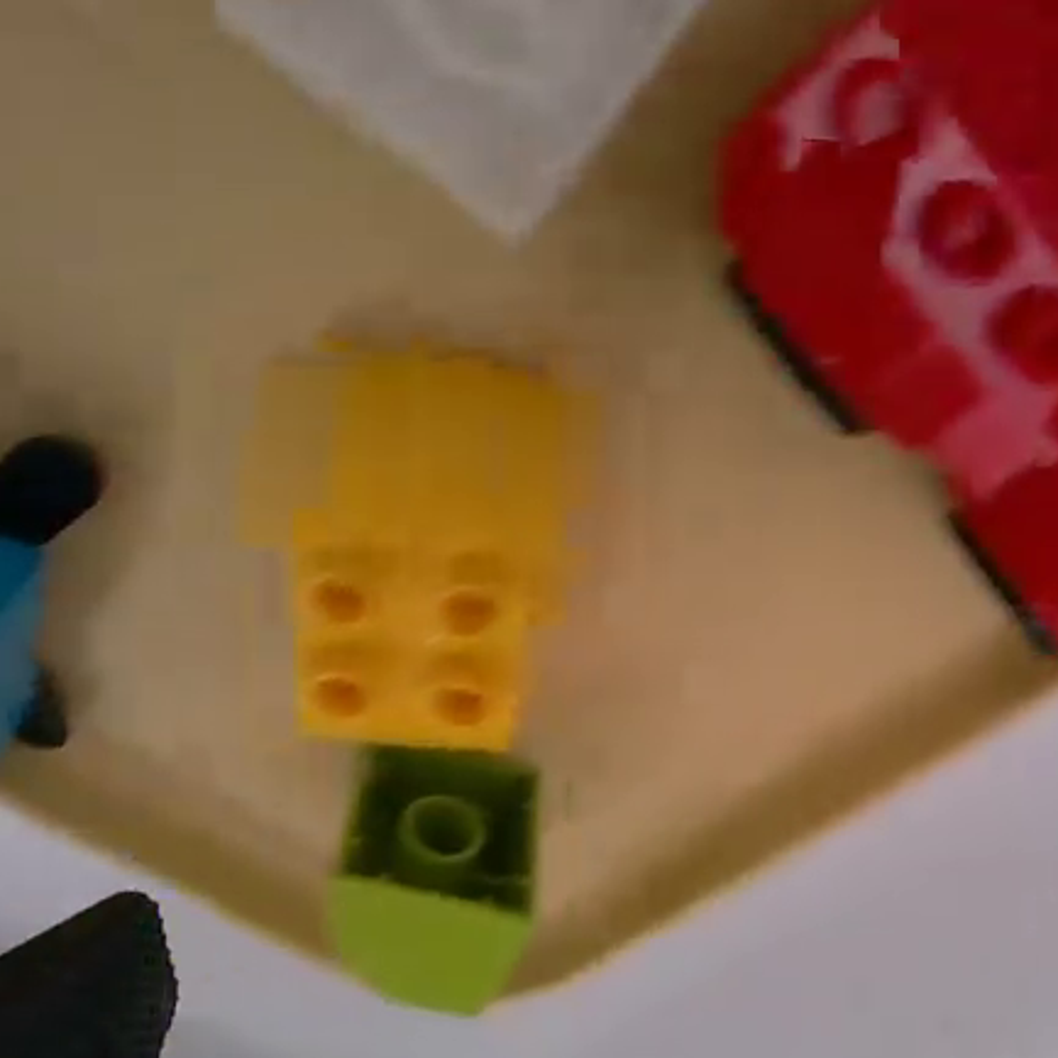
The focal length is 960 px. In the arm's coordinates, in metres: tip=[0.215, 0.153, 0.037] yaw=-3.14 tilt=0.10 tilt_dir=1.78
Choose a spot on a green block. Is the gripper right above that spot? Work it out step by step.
Green block: pixel (436, 873)
Going straight down, the gripper lands at: (621, 586)
Gap right in the picture ≈ -0.030 m
Gap up in the picture ≈ -0.037 m
Picture right, in the arm's axes = (cos(yaw), sin(yaw)) = (cos(-3.14), sin(-3.14)) = (-1.000, -0.002)
Picture up, in the arm's axes = (-sin(yaw), cos(yaw)) = (0.002, -1.000)
Move = gap right * picture right + gap up * picture up = -0.030 * (-1.000, -0.002) + (-0.037) * (0.002, -1.000) = (0.030, 0.037) m
Target = tip + move = (0.215, 0.153) + (0.030, 0.037) = (0.245, 0.190) m
Distance to move = sqrt(0.030^2 + 0.037^2) = 0.048 m
Lined up (within 0.02 m)? 0.048 >= 0.02, so no
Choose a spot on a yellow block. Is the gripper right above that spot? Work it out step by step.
Yellow block: pixel (426, 529)
Going straight down, the gripper lands at: (621, 586)
Gap right in the picture ≈ -0.026 m
Gap up in the picture ≈ 0.023 m
Picture right, in the arm's axes = (cos(yaw), sin(yaw)) = (cos(-3.14), sin(-3.14)) = (-1.000, -0.002)
Picture up, in the arm's axes = (-sin(yaw), cos(yaw)) = (0.002, -1.000)
Move = gap right * picture right + gap up * picture up = -0.026 * (-1.000, -0.002) + 0.023 * (0.002, -1.000) = (0.026, -0.023) m
Target = tip + move = (0.215, 0.153) + (0.026, -0.023) = (0.241, 0.130) m
Distance to move = sqrt(0.026^2 + (-0.023)^2) = 0.035 m
Lined up (within 0.02 m)? 0.035 >= 0.02, so no
